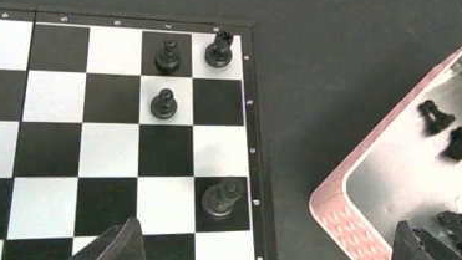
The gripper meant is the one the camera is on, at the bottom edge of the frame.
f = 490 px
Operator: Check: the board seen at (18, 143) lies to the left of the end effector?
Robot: Yes.
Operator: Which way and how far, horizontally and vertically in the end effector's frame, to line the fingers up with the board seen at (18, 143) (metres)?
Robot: left: 0.138 / down: 0.071
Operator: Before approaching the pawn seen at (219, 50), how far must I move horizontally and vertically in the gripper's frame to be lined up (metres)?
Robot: left: 0.033 / down: 0.039
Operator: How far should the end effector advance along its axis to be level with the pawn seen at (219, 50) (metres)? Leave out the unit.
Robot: 0.208
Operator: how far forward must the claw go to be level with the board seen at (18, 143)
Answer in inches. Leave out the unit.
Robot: 5.9
